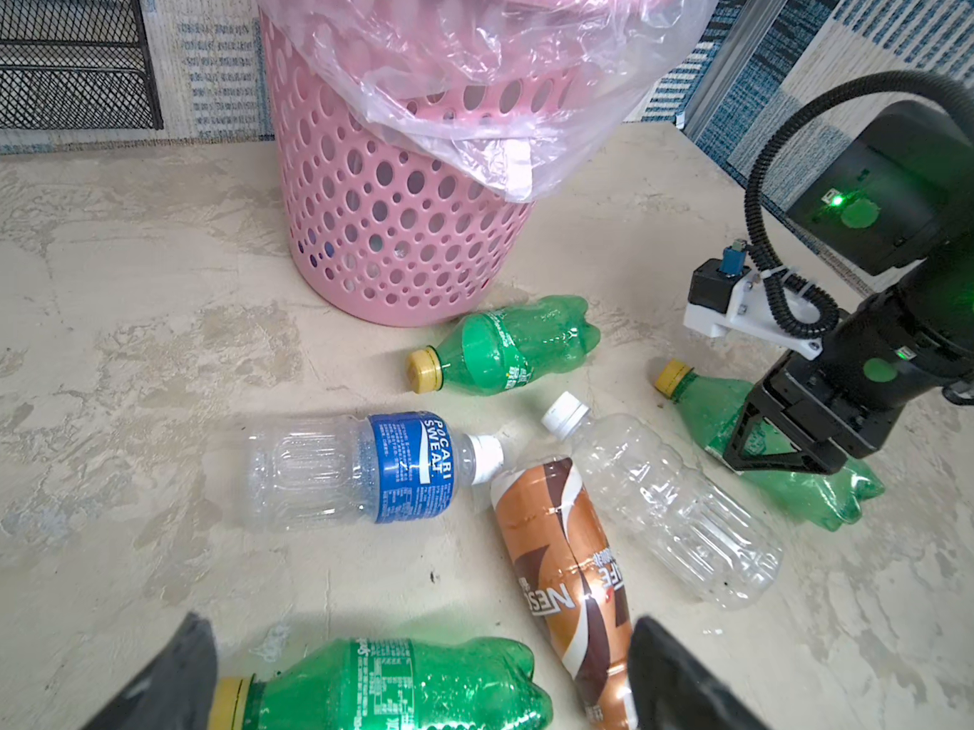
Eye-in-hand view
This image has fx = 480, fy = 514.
(1) When painting this scene from back to front, would the yellow cap located at (231, 692) be painted after the yellow-capped green bottle located at (821, 499)?
Solution: yes
(2) If we want the yellow-capped green bottle located at (821, 499) and the yellow cap located at (231, 692) less likely to touch, which way should the yellow-capped green bottle located at (821, 499) be nudged sideways in the picture, right or left?
Solution: right
(3) Which would a lidar pulse from the camera bounce back from later: the yellow-capped green bottle located at (821, 499) or the yellow cap located at (231, 692)?
Solution: the yellow-capped green bottle
(4) Pushing the yellow-capped green bottle located at (821, 499) leftward: does that bring it nearer the image centre?
Solution: yes
(5) If a horizontal line sweeps up the photo from its bottom edge, which would it touch first, the yellow-capped green bottle located at (821, 499) or the yellow cap located at (231, 692)?
Solution: the yellow cap
(6) If a level laser beam moves downward across the image from its top, which of the yellow-capped green bottle located at (821, 499) or the yellow cap located at (231, 692) does it cross first?
Solution: the yellow-capped green bottle
